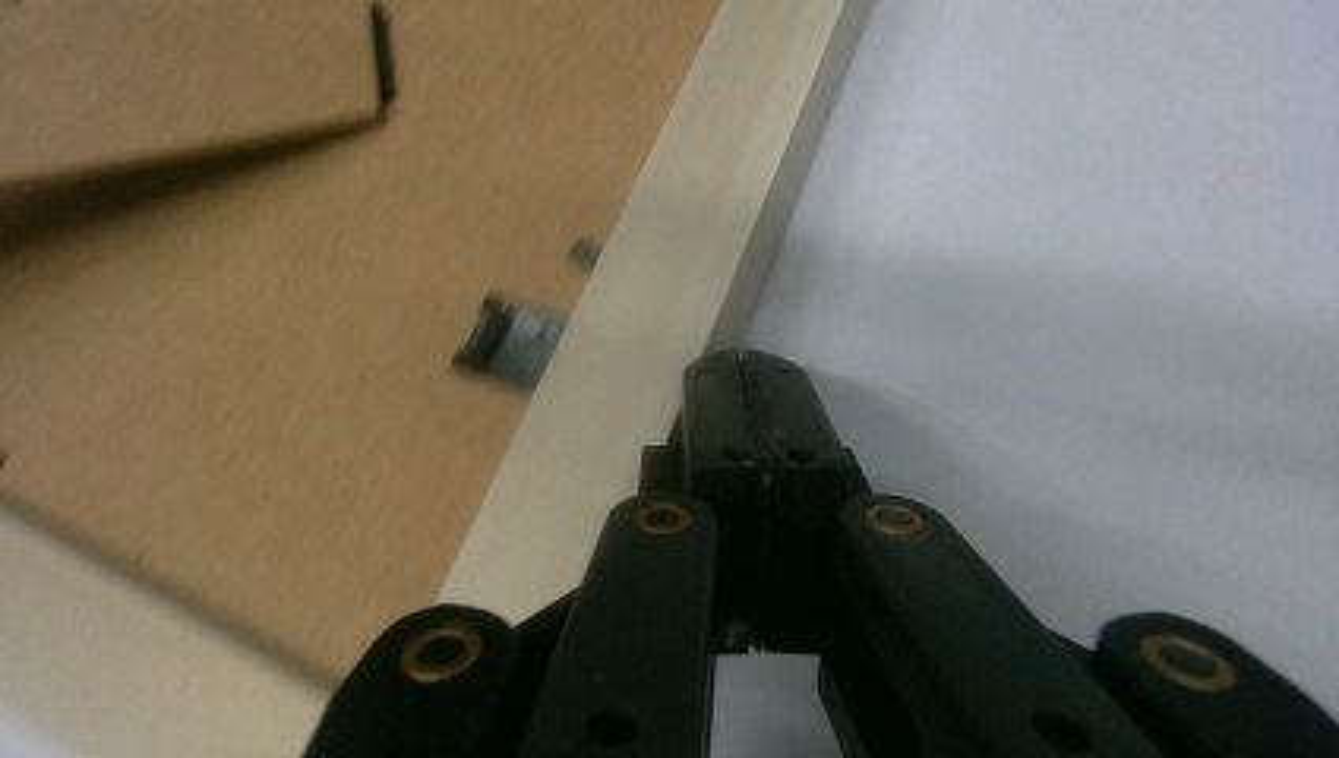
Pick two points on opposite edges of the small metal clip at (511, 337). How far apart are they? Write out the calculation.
Real size ≈ 1.6 cm
Edges: (498, 377), (523, 305)
Size in pixels = √((523 - 498)² + (377 - 305)²) = 76 px
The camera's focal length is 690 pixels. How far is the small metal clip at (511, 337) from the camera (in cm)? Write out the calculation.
Distance from the camera = focal length × real size / size in pixels = 690 × 1.6 / 76 = 14.5 cm
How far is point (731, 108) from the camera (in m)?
0.126
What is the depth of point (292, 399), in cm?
16.1
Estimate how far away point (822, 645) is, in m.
0.077
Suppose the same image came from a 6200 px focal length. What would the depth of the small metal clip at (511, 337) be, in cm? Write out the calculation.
Distance from the camera = focal length × real size / size in pixels = 6200 × 1.6 / 76 = 130.5 cm
